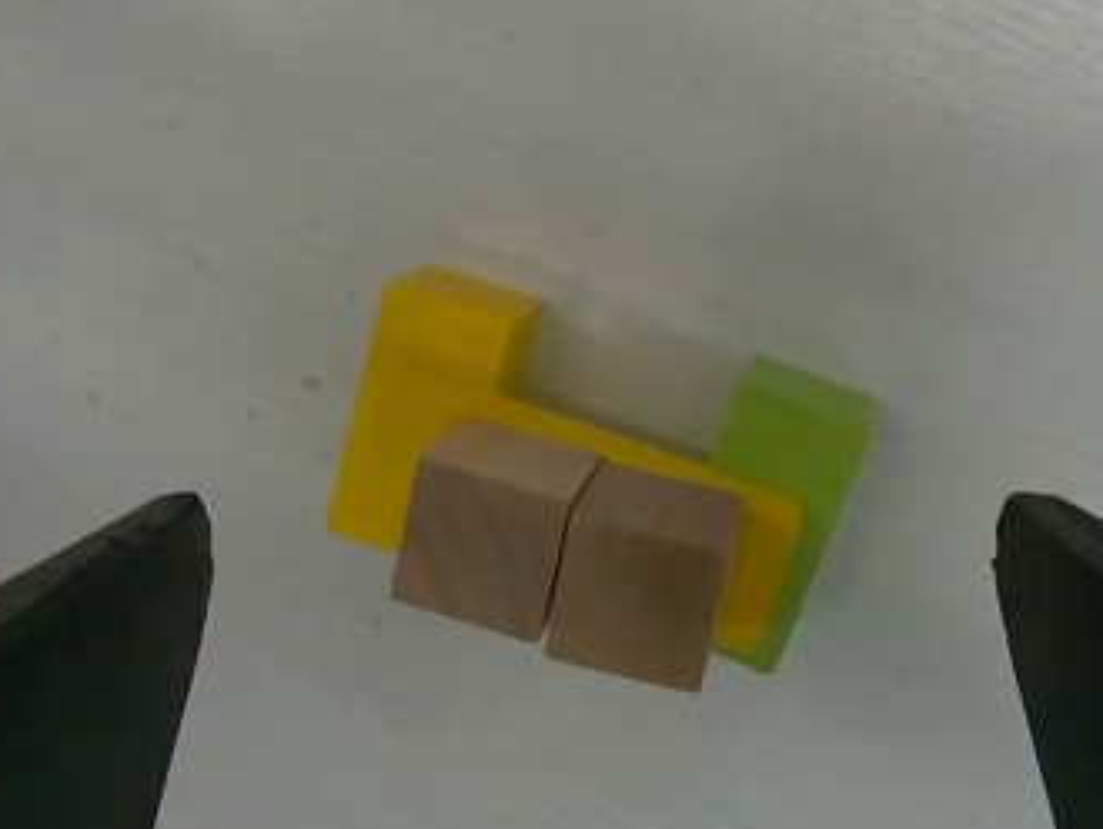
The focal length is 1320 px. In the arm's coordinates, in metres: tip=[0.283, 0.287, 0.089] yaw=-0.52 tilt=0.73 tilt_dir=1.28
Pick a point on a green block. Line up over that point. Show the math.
Green block: at (800, 432)
Where the gripper would land: (720, 347)
Gap right in the image: about 0.016 m
Gap up in the image: about -0.010 m
Image right, in the arm's axes = (cos(yaw), sin(yaw)) = (cos(-0.52), sin(-0.52)) = (0.868, -0.497)
Image up, in the arm's axes = (-sin(yaw), cos(yaw)) = (0.497, 0.868)
Move = gap right * image right + gap up * image up = 0.016 * (0.868, -0.497) + (-0.010) * (0.497, 0.868) = (0.009, -0.017) m
Target = tip + move = (0.283, 0.287) + (0.009, -0.017) = (0.292, 0.270) m
Distance to move = sqrt(0.009^2 + (-0.017)^2) = 0.019 m
Already lined up (within 0.02 m)? 0.019 < 0.02, so yes
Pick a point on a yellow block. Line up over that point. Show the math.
Yellow block: at (449, 342)
Where the gripper would land: (720, 347)
Gap right in the image: about -0.045 m
Gap up in the image: about 0.003 m
Image right, in the arm's axes = (cos(yaw), sin(yaw)) = (cos(-0.52), sin(-0.52)) = (0.868, -0.497)
Image up, in the arm's axes = (-sin(yaw), cos(yaw)) = (0.497, 0.868)
Move = gap right * image right + gap up * image up = -0.045 * (0.868, -0.497) + 0.003 * (0.497, 0.868) = (-0.038, 0.025) m
Target = tip + move = (0.283, 0.287) + (-0.038, 0.025) = (0.245, 0.312) m
Distance to move = sqrt((-0.038)^2 + 0.025^2) = 0.045 m
Already lined up (within 0.02 m)? 0.045 >= 0.02, so no
